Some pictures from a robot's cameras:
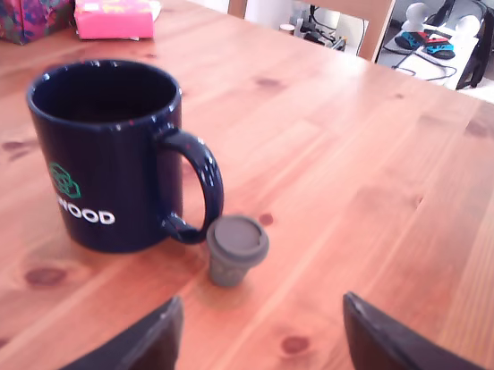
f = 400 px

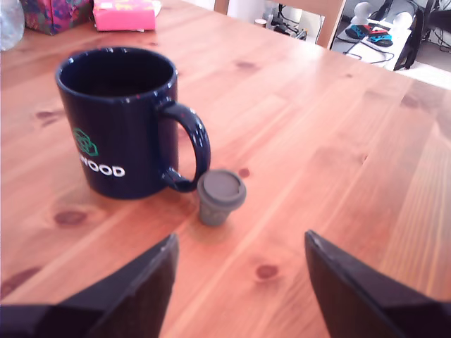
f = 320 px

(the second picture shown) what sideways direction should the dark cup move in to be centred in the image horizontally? right
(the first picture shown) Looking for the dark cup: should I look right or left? left
